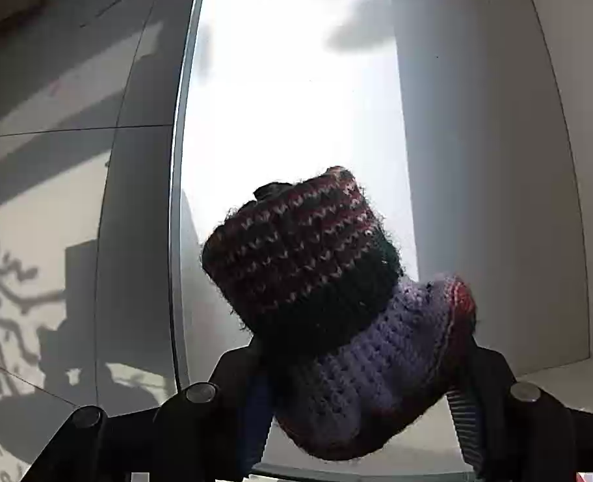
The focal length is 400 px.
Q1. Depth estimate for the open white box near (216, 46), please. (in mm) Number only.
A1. 173

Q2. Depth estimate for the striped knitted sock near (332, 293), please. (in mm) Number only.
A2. 87

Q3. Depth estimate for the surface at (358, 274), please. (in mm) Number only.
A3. 89

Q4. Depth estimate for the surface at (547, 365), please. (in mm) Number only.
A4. 192

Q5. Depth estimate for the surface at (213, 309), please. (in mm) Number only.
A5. 164

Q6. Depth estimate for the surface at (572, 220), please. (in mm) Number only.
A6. 196

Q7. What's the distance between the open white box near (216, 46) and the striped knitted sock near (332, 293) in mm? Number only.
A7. 143

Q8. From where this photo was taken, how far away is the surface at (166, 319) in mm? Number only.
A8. 855

